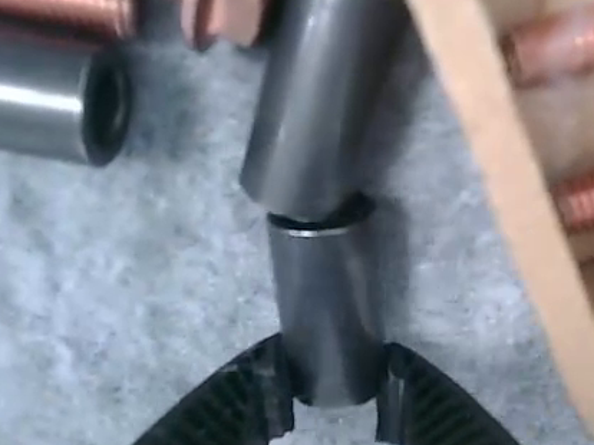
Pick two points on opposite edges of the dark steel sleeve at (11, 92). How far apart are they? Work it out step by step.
Actual span ≈ 1.6 cm
Endpoints: (2, 148), (22, 34)
Apparent span = √((22 − 2)² + (148 − 34)²) = 116 px
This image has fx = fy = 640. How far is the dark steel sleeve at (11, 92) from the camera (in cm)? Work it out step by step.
Depth = focal length × actual span ÷ apparent span = 640 × 1.6 ÷ 116 = 8.8 cm
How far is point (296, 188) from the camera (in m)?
0.095
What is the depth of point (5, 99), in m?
0.088
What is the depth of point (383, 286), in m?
0.120
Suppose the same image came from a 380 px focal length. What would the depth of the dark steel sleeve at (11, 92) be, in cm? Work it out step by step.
Depth = focal length × actual span ÷ apparent span = 380 × 1.6 ÷ 116 = 5.2 cm
